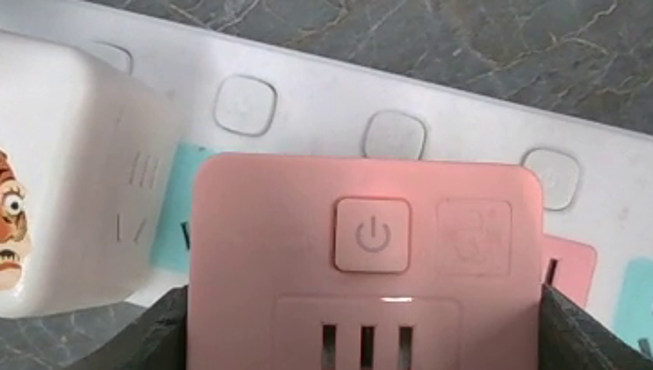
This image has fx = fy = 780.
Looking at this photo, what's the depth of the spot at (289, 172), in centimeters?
Close to 13.0 centimeters.
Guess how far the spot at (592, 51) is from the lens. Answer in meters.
Roughly 0.235 meters from the viewpoint.
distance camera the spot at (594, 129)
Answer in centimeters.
20.3 centimeters.
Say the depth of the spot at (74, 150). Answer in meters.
I'd estimate 0.159 meters.
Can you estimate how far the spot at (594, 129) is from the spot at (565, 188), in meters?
Close to 0.018 meters.
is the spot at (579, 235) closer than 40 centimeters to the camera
Yep
